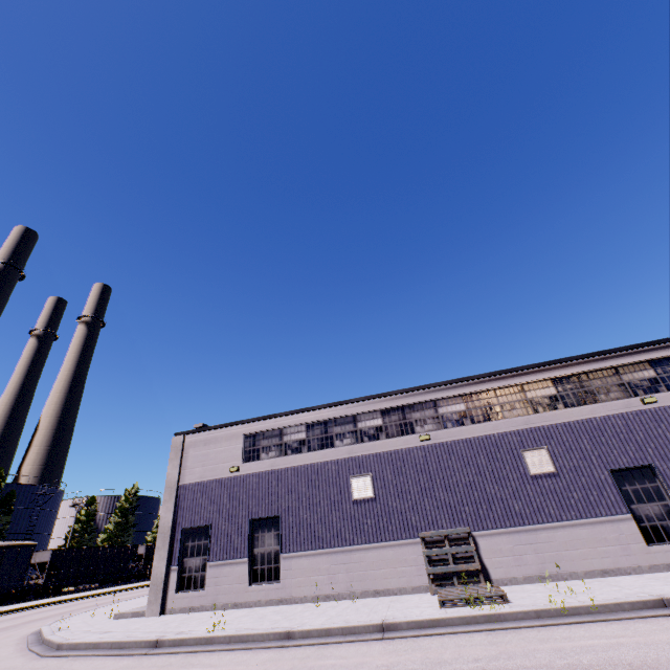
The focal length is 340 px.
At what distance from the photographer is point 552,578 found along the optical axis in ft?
38.6

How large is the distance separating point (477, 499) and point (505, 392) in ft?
16.0

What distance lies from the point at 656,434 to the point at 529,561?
7.00 metres

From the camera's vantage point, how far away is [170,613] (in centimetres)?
1431

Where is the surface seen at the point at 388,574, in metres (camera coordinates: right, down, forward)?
(2.10, 9.32, 13.05)

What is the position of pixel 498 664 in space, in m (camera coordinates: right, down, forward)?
(3.02, 6.08, 6.18)

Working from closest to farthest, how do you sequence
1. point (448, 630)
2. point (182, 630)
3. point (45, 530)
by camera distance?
point (448, 630), point (182, 630), point (45, 530)

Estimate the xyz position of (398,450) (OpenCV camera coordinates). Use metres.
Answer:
(2.87, 5.24, 15.18)

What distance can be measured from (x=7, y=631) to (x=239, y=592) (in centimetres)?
1382

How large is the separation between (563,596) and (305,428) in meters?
11.3

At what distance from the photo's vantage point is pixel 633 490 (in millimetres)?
12461

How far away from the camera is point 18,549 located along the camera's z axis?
1273 inches

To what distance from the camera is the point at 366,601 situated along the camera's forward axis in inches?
481

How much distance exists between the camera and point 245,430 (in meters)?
17.7

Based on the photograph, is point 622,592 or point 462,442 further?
point 462,442

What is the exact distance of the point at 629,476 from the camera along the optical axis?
12.7 meters

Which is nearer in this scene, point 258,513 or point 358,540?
point 358,540

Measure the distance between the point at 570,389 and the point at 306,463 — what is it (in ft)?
40.4

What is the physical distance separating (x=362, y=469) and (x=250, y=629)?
23.0ft

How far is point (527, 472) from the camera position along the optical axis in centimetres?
1348

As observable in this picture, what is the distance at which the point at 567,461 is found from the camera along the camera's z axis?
1331 centimetres

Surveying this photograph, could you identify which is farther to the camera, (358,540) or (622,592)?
(358,540)

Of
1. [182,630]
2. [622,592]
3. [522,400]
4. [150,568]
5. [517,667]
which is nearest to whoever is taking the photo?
[517,667]
